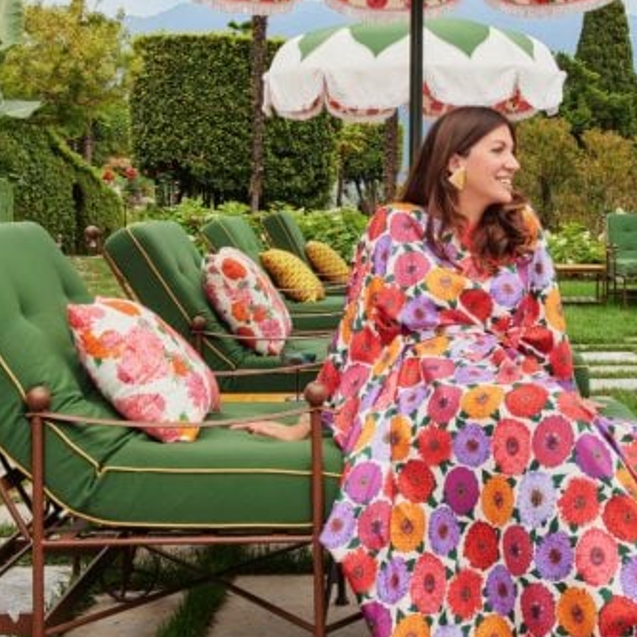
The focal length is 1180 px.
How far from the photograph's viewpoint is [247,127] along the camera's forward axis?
22860 mm

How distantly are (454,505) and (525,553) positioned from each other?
0.21 meters

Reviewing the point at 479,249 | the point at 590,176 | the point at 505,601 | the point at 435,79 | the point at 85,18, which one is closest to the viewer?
the point at 505,601

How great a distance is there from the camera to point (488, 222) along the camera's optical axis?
11.0 ft

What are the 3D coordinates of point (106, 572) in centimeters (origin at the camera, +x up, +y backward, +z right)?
(-82, -397, -69)

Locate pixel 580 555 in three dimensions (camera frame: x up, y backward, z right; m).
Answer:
(-0.54, -2.71, 0.60)

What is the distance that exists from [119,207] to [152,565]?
50.5 feet

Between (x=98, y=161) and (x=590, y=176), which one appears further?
(x=98, y=161)

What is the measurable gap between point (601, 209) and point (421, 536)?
1758cm

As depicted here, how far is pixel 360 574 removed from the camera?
117 inches

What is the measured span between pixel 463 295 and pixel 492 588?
32.5 inches

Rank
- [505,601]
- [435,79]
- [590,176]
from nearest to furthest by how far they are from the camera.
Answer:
1. [505,601]
2. [435,79]
3. [590,176]

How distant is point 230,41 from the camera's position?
74.4 ft

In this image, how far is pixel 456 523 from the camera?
114 inches

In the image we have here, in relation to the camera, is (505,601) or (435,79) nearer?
(505,601)

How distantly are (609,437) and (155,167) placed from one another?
21427mm

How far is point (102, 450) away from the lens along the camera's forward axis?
3125mm

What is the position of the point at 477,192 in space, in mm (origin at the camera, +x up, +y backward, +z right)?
(362, -3366, 456)

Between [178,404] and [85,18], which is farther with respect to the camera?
[85,18]

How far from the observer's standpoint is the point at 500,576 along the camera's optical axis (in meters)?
2.85

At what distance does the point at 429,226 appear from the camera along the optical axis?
11.1ft

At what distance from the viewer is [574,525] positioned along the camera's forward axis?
8.98 ft

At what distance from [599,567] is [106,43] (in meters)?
21.3
